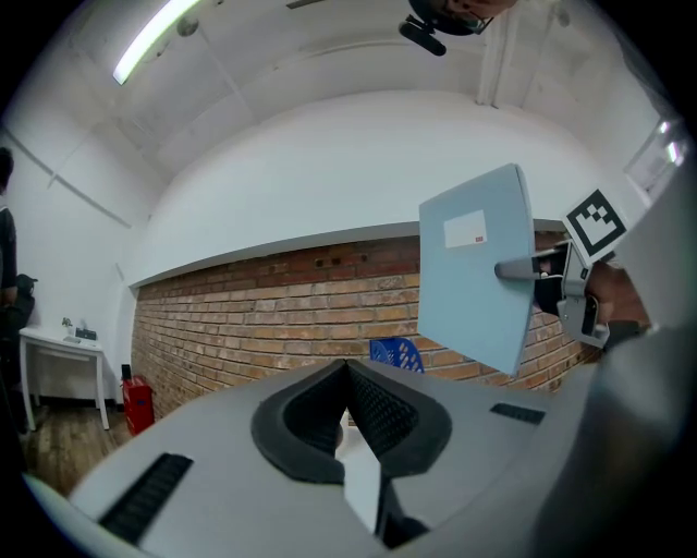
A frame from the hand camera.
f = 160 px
Which is nearer to the camera, would you say: the folder near column 475, row 262 or the spot at column 214, row 330?
the folder near column 475, row 262
The spot at column 482, row 300 further away than the spot at column 256, row 171? Write 1 for yes and 0 for no.
0
If I'm looking through this camera, how far away is the spot at column 204, row 280?
83.7 cm
Depth estimate for the spot at column 273, row 372, please.
59.0 cm
What distance separates the spot at column 222, row 278 from the camera?
80.2 cm
How far away from the viewer does the spot at column 246, row 342 sit?
65.4 cm
